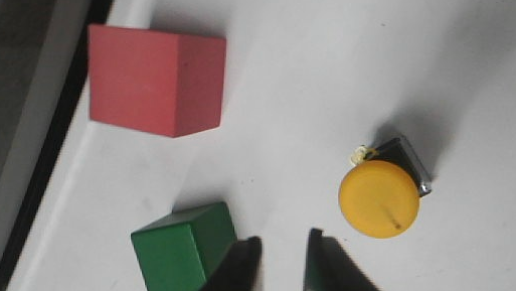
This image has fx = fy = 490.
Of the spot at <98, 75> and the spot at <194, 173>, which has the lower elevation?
the spot at <194, 173>
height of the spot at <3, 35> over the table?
around 0.092 meters
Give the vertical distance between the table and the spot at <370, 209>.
around 0.073 meters
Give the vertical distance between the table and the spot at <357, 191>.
around 0.073 meters
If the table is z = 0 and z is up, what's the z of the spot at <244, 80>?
around 0.000 meters
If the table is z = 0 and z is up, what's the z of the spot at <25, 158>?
around 0.043 meters
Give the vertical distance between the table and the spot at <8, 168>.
around 0.058 meters
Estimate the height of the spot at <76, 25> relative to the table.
around 0.038 meters
